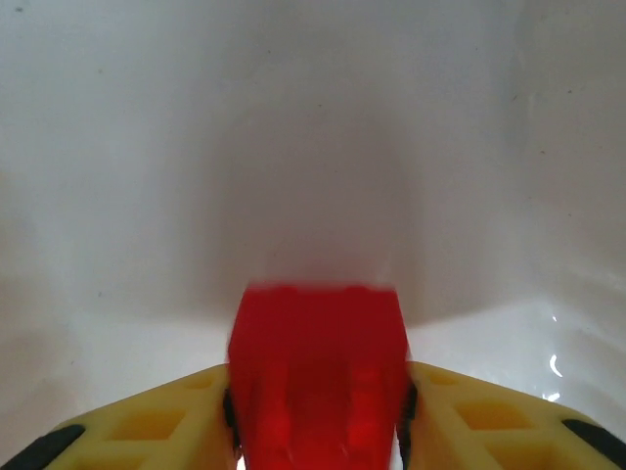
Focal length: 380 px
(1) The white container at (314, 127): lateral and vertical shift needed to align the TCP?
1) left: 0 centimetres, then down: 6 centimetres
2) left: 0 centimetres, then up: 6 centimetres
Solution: 2)
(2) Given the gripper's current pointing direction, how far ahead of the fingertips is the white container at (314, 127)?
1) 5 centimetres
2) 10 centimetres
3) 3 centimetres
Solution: 3)
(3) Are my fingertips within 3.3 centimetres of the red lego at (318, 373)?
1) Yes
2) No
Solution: 1)
